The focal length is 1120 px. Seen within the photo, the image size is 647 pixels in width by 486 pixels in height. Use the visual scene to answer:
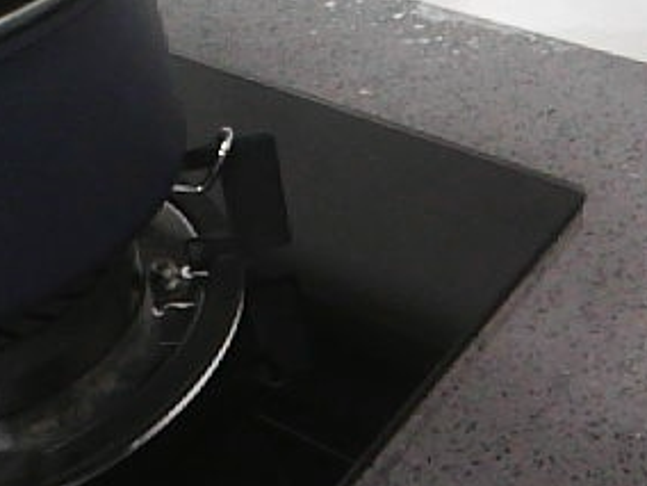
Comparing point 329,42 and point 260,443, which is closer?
point 260,443

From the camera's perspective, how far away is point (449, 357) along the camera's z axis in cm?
36.9

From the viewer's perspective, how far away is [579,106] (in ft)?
1.568

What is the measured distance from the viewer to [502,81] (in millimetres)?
499

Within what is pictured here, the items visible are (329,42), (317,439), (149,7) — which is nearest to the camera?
(149,7)

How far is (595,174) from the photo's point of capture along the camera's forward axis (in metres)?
0.443

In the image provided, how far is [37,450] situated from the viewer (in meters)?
0.351

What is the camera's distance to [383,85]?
506mm

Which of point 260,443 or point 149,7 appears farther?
point 260,443

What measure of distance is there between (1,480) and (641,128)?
1.306ft

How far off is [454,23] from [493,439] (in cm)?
25.4

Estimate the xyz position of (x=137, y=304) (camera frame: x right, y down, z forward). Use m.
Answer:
(-0.062, 0.021, 0.388)

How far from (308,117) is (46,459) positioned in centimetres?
19.1

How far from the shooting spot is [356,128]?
0.469m

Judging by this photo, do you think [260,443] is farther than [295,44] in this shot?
No

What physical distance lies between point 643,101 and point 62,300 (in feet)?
0.857

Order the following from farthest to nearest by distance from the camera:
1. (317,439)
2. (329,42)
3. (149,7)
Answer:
(329,42)
(317,439)
(149,7)

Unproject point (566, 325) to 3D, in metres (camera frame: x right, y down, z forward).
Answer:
(0.084, 0.029, 0.383)

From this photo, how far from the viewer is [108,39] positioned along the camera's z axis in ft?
0.986

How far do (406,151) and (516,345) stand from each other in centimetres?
10.9

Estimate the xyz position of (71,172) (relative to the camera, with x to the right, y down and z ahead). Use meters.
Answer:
(-0.065, -0.019, 0.304)

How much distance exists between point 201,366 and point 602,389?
0.131 metres

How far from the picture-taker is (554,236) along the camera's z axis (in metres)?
0.411
